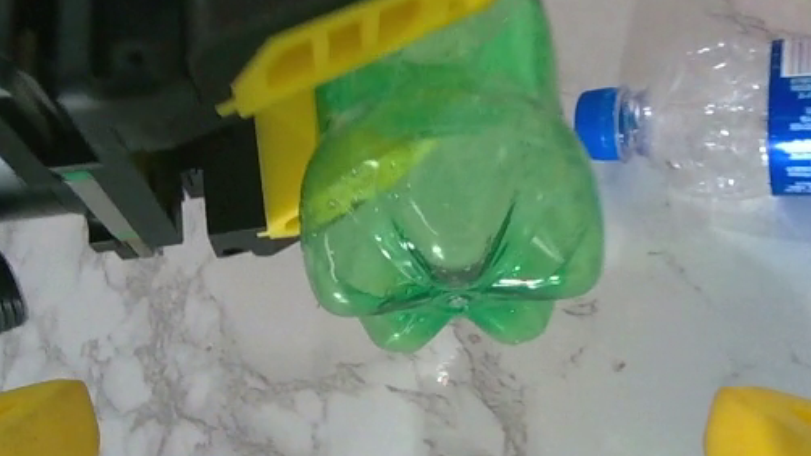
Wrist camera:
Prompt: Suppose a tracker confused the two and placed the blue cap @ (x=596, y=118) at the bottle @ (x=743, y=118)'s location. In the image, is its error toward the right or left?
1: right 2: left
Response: 1

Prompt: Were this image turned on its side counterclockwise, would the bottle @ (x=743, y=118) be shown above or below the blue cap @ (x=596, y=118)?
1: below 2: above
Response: 2

